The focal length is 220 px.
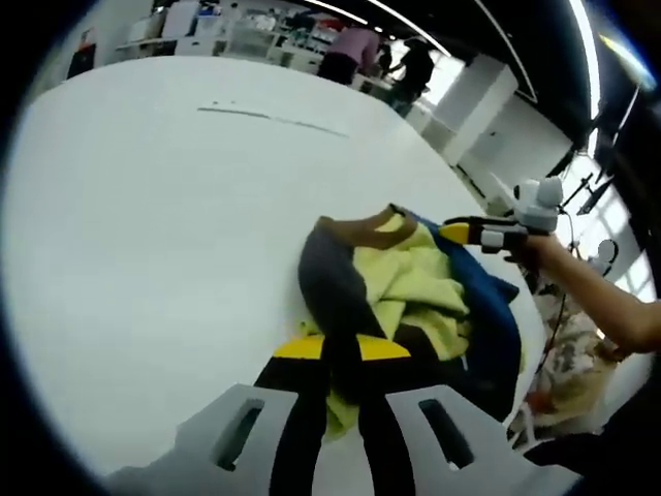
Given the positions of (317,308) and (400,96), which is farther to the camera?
(400,96)

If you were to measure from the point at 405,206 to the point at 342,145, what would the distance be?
0.155 meters

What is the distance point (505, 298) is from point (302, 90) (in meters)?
0.650

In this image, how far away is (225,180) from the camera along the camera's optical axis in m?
0.197

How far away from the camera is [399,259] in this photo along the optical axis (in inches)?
8.00

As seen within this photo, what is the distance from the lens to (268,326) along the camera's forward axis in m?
0.138

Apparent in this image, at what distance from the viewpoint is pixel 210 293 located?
13.1 cm

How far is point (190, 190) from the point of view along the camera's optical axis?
0.170 meters

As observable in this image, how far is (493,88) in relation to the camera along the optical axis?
2.408 m

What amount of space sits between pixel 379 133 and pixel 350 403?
1.833 ft

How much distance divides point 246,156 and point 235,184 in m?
0.056

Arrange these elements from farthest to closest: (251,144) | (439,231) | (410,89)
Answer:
(410,89) → (439,231) → (251,144)

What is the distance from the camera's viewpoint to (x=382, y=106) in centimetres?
82.2

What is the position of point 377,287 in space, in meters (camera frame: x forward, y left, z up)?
(0.161, -0.029, -0.033)

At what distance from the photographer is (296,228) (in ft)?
0.663

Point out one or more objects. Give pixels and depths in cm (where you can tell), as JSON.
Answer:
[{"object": "crumpled garment", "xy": [403, 274], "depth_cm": 19.2}, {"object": "forearm", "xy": [599, 300]}]

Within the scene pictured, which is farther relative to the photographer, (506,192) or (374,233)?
(506,192)

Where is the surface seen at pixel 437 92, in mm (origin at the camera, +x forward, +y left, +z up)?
(3699, -2196, 3401)
